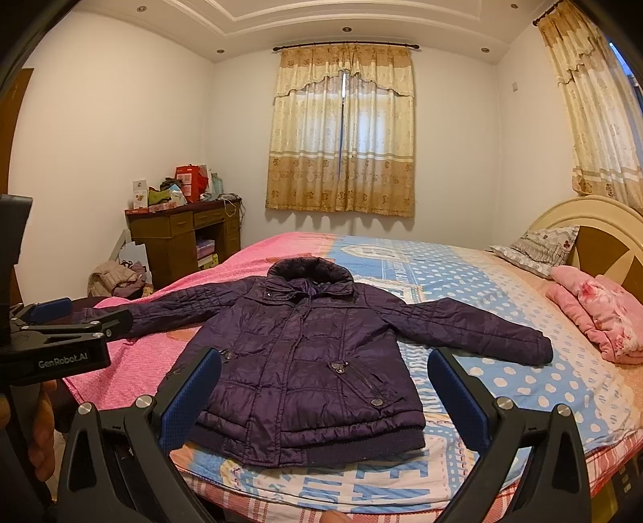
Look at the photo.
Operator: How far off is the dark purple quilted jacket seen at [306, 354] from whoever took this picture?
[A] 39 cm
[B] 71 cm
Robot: A
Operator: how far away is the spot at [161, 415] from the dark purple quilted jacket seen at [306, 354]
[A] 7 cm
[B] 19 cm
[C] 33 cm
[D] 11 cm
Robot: C
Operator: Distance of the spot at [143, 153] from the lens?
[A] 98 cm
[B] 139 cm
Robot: B
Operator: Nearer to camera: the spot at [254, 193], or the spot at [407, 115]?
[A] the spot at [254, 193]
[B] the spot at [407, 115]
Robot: B
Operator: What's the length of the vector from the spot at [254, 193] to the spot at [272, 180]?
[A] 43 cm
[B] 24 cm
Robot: B
